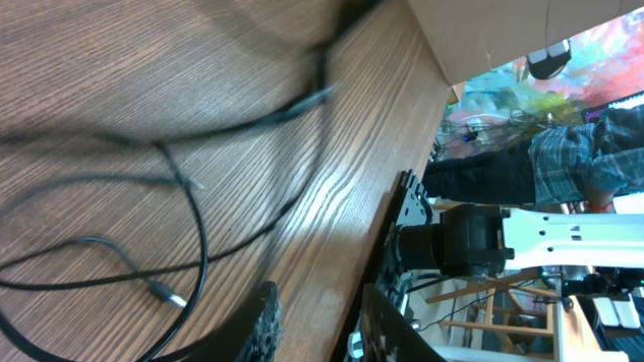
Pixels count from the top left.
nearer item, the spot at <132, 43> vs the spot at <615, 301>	the spot at <132, 43>
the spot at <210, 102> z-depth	0.326 meters
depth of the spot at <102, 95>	0.258 meters
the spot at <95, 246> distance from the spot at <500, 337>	2.518 meters
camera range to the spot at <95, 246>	0.236 meters
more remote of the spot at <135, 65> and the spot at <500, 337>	the spot at <500, 337>
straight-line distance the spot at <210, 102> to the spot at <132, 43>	0.079 meters
